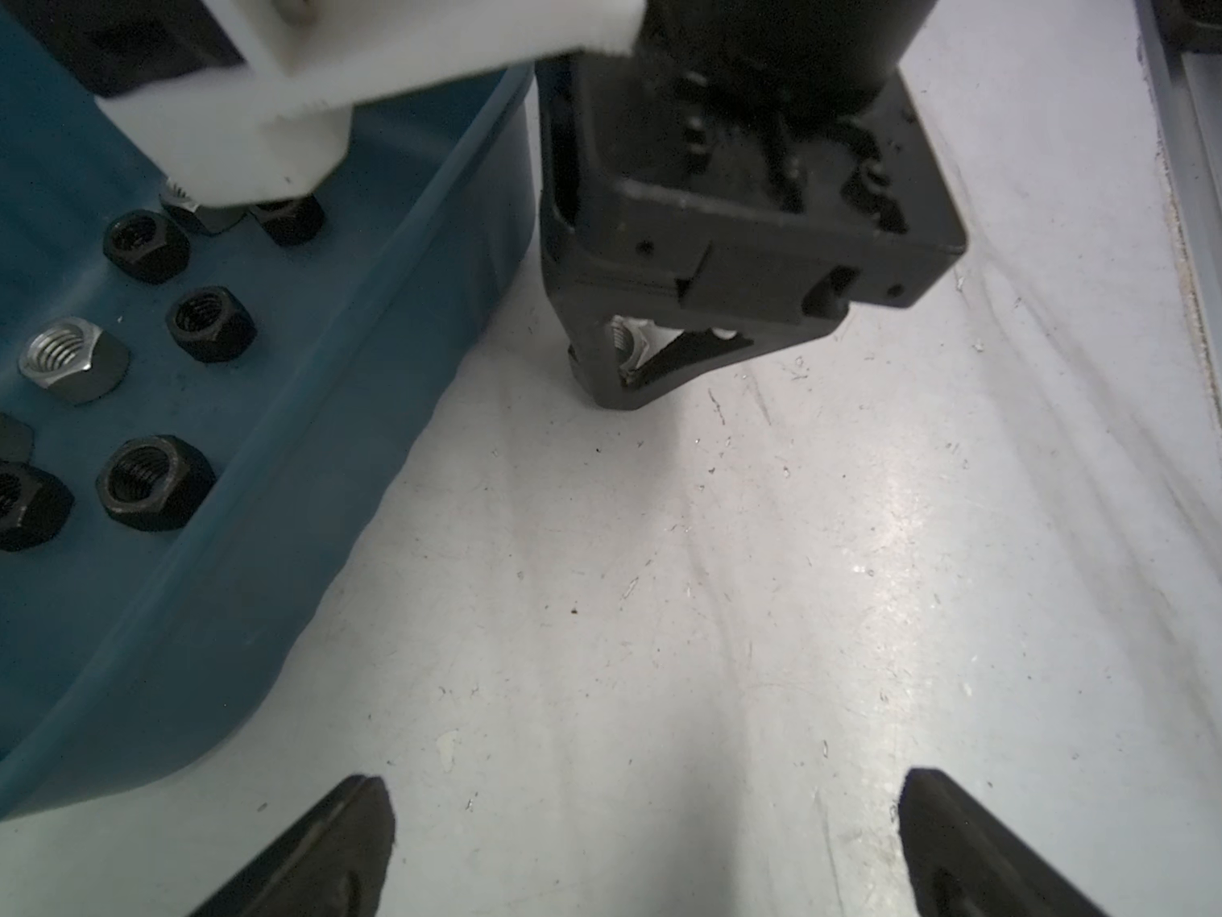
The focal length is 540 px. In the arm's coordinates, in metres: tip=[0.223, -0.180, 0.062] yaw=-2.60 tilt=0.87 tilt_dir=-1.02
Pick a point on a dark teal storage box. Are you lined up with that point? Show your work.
Dark teal storage box: pixel (35, 676)
Spot straight below the gripper: (622, 769)
Offset right in the image ≈ -0.158 m
Offset up in the image ≈ 0.021 m
Image right, in the arm's axes = (cos(yaw), sin(yaw)) = (cos(-2.60), sin(-2.60)) = (-0.857, -0.516)
Image up, in the arm's axes = (-sin(yaw), cos(yaw)) = (0.516, -0.857)
Move = offset right × image right + offset up × image up = -0.158 × (-0.857, -0.516) + 0.021 × (0.516, -0.857) = (0.146, 0.064) m
Target = tip + move = (0.223, -0.180) + (0.146, 0.064) = (0.369, -0.116) m
Length of the move = √(0.146² + 0.064²) = 0.159 m
Lined up (within 0.02 m)? 0.159 ≥ 0.02, so no
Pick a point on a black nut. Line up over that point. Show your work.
Black nut: pixel (159, 478)
Spot straight below the gripper: (622, 769)
Offset right in the image ≈ -0.136 m
Offset up in the image ≈ 0.073 m
Image right, in the arm's axes = (cos(yaw), sin(yaw)) = (cos(-2.60), sin(-2.60)) = (-0.857, -0.516)
Image up, in the arm's axes = (-sin(yaw), cos(yaw)) = (0.516, -0.857)
Move = offset right × image right + offset up × image up = -0.136 × (-0.857, -0.516) + 0.073 × (0.516, -0.857) = (0.154, 0.008) m
Target = tip + move = (0.223, -0.180) + (0.154, 0.008) = (0.377, -0.172) m
Length of the move = √(0.154² + 0.008²) = 0.154 m
Already lined up (within 0.02 m)? 0.154 ≥ 0.02, so no
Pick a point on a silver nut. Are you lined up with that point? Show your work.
Silver nut: pixel (73, 357)
Spot straight below the gripper: (622, 769)
Offset right in the image ≈ -0.170 m
Offset up in the image ≈ 0.108 m
Image right, in the arm's axes = (cos(yaw), sin(yaw)) = (cos(-2.60), sin(-2.60)) = (-0.857, -0.516)
Image up, in the arm's axes = (-sin(yaw), cos(yaw)) = (0.516, -0.857)
Move = offset right × image right + offset up × image up = -0.170 × (-0.857, -0.516) + 0.108 × (0.516, -0.857) = (0.201, -0.005) m
Target = tip + move = (0.223, -0.180) + (0.201, -0.005) = (0.424, -0.185) m
Length of the move = √(0.201² + (-0.005)²) = 0.201 m
Lined up (within 0.02 m)? 0.201 ≥ 0.02, so no
